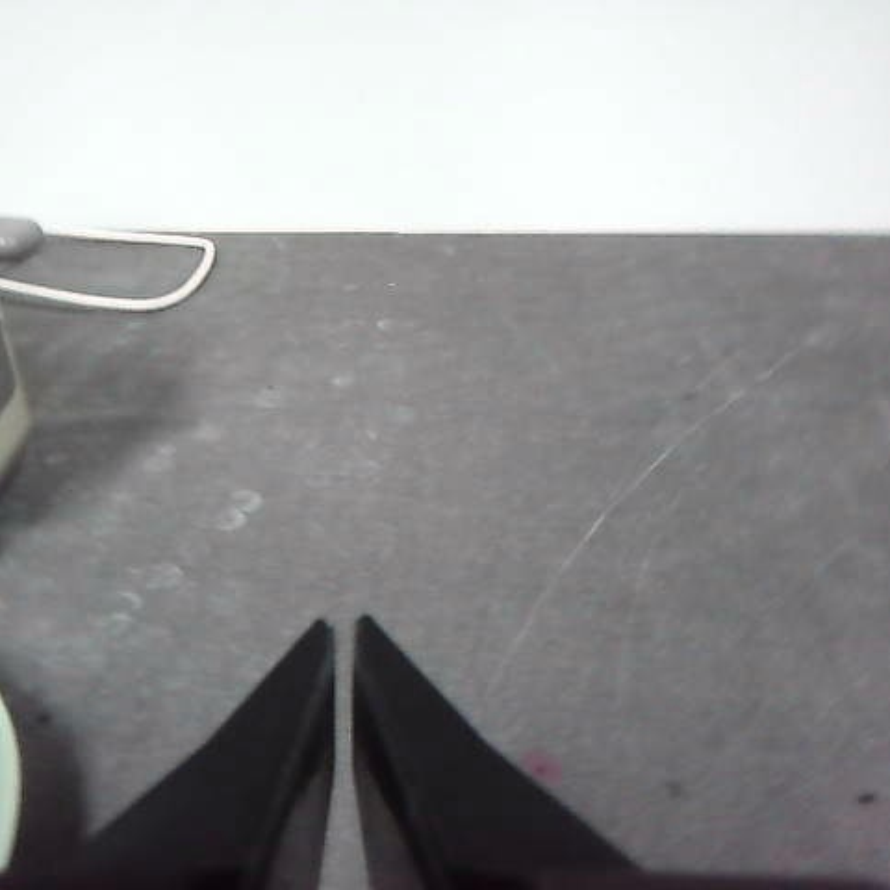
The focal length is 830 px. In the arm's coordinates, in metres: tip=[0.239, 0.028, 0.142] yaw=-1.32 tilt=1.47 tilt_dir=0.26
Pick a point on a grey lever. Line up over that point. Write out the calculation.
Grey lever: pixel (0, 234)
Going straight down, the gripper lands: below the picture
Error right in the picture: about -0.128 m
Error up in the picture: about 0.227 m
Picture right, in the arm's axes = (cos(yaw), sin(yaw)) = (cos(-1.32), sin(-1.32)) = (0.248, -0.969)
Picture up, in the arm's axes = (-sin(yaw), cos(yaw)) = (0.969, 0.248)
Move = error right * picture right + error up * picture up = -0.128 * (0.248, -0.969) + 0.227 * (0.969, 0.248) = (0.188, 0.180) m
New position = tip + move = (0.239, 0.028) + (0.188, 0.180) = (0.427, 0.208) m
Distance to move = sqrt(0.188^2 + 0.180^2) = 0.260 m
Lined up before the move (within 0.02 m)? 0.260 >= 0.02, so no
